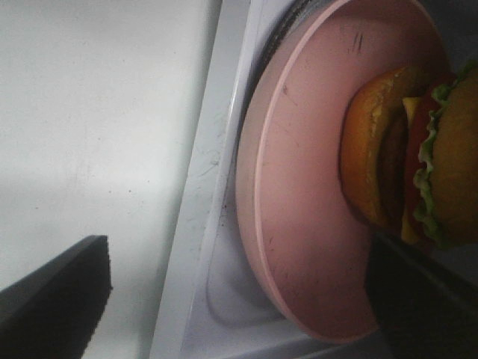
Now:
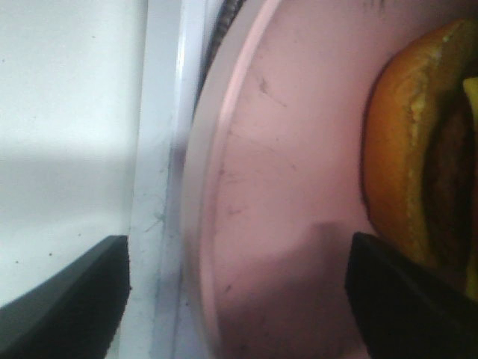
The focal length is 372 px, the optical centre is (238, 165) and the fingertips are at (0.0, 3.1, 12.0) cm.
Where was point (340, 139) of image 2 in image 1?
[327, 131]
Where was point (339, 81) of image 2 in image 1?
[328, 93]
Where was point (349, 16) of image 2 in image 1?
[338, 56]
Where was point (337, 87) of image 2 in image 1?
[327, 97]
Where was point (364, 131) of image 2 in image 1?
[343, 130]
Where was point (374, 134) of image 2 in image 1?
[349, 130]
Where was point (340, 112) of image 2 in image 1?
[327, 113]
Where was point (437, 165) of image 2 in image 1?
[386, 150]
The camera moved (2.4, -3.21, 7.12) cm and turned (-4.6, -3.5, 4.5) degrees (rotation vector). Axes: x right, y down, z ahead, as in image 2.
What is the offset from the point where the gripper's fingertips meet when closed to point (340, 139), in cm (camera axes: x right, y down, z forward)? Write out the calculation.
Same point in image 1: (327, 131)
Lens distortion: small
With the camera's turn undone = (327, 131) rotated by (4.6, 3.5, -4.5) degrees = (348, 92)
Parallax in y = 92 - 139 = -47 px
Pixels from centre = 92 - 165 = -73 px
Depth = (focal length · move down - pixels from centre · move ahead) / parallax = (372 · (-3.21) - (-73) · 7.12) / (-47) = (-1194.12 - (-519.76)) / (-47) = -674.36 / (-47) = 14.3 cm
Right of the camera = (x - centre x) · depth / focal length = (340 - 238) · 14.3 / 372 = 3.9 cm
Down from the camera = (y - centre y) · depth / focal length = (139 - 165) · 14.3 / 372 = -1.0 cm
From the fingertips = (right, down, depth) - fingertips = (3.9, -1.0, 14.3) - (0.0, 3.1, 12.0) = (3.9, -4.1, 2.3) cm
Would closing now pinch that exact spot? no
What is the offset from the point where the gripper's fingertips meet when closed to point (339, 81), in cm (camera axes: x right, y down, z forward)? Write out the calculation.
Same point in image 1: (328, 93)
Lens distortion: small
With the camera's turn undone = (328, 93) rotated by (4.6, 3.5, -4.5) degrees = (347, 52)
Parallax in y = 52 - 81 = -29 px
Pixels from centre = 52 - 165 = -113 px
Depth = (focal length · move down - pixels from centre · move ahead) / parallax = (372 · (-3.21) - (-113) · 7.12) / (-29) = (-1194.12 - (-804.56)) / (-29) = -389.56 / (-29) = 13.4 cm
Right of the camera = (x - centre x) · depth / focal length = (339 - 238) · 13.4 / 372 = 3.6 cm
Down from the camera = (y - centre y) · depth / focal length = (81 - 165) · 13.4 / 372 = -3.0 cm
From the fingertips = (right, down, depth) - fingertips = (3.6, -3.0, 13.4) - (0.0, 3.1, 12.0) = (3.6, -6.1, 1.4) cm
Would closing now pinch that exact spot? no
